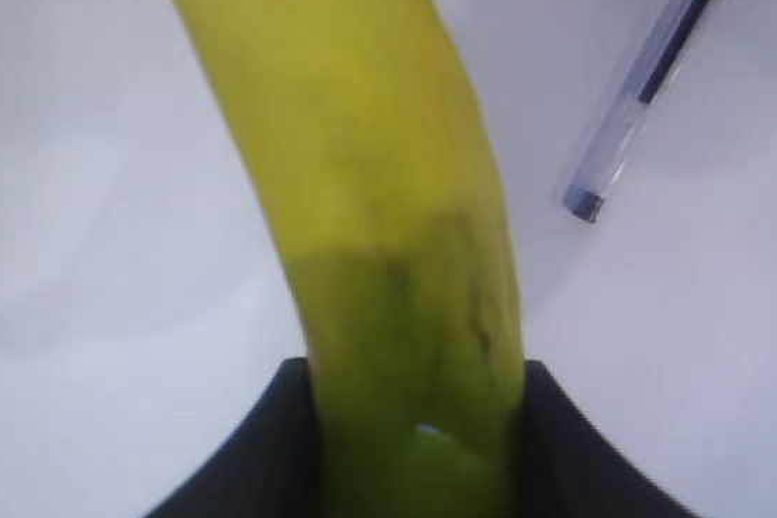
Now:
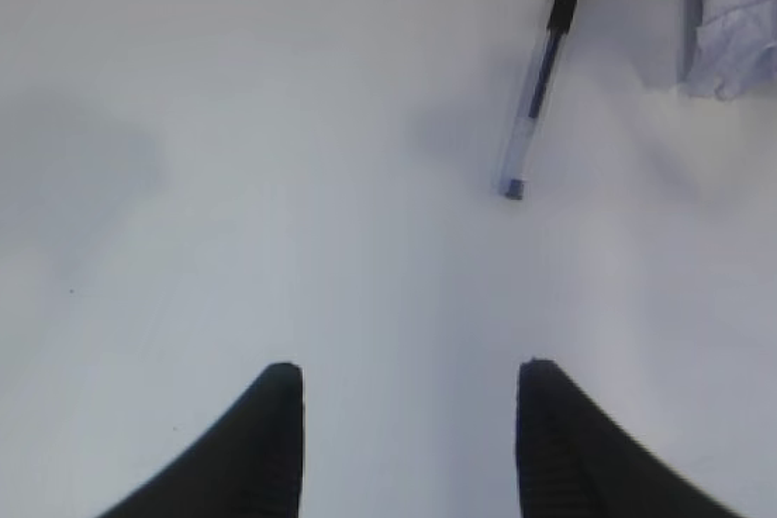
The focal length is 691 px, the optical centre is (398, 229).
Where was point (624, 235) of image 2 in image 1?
[729, 294]
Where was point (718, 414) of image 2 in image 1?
out of view
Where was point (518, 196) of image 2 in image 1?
[590, 218]
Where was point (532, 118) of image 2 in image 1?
[643, 102]
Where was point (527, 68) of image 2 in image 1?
[657, 17]
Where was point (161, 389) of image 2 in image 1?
[39, 397]
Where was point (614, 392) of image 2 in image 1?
hidden
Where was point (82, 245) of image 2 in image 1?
out of view
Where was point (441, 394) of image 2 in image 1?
hidden
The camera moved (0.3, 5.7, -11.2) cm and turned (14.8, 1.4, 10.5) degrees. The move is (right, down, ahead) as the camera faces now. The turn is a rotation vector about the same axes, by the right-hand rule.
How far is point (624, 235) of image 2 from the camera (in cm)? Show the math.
Same point in image 1: (729, 294)
Lens distortion: small
With the camera's turn undone = (729, 294) rotated by (-14.8, -1.4, -10.5) degrees = (747, 416)
Parallax in y = 416 - 235 = 181 px
Pixels from centre = 416 - 229 = 187 px
Depth = (focal length * move down - pixels from centre * move ahead) / parallax = (691 * 5.7 - 187 * (-11.2)) / 181 = (3938.7 - (-2094.4)) / 181 = 6033.1 / 181 = 33.3 cm
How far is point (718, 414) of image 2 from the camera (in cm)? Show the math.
Same point in image 1: out of view, so can't triangulate
Depth ~ 33.5 cm
